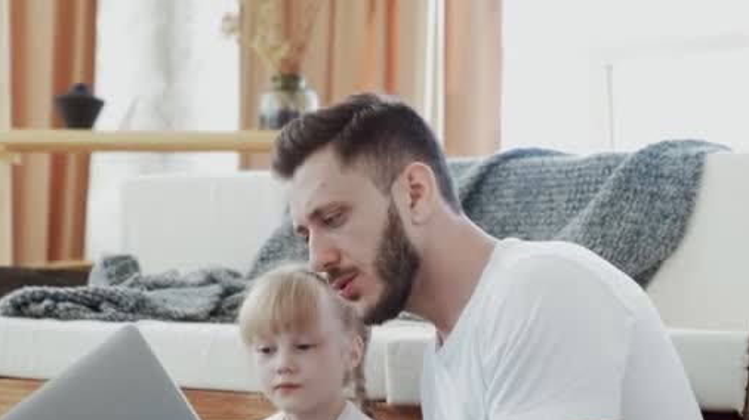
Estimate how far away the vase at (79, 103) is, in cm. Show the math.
Edge pixels: (55, 103), (104, 103)
Physical size ≈ 11.6 cm
Apparent size = 104 − 55 = 49 px
Focal length ≈ 1160 px
Depth = focal length × physical size ÷ apparent size = 1160 × 11.6 ÷ 49 = 274.6 cm
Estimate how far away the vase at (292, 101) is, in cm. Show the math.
Edge pixels: (259, 103), (319, 103)
Physical size ≈ 13.6 cm
Apparent size = 319 − 259 = 60 px
Depth = focal length × physical size ÷ apparent size = 1160 × 13.6 ÷ 60 = 262.9 cm
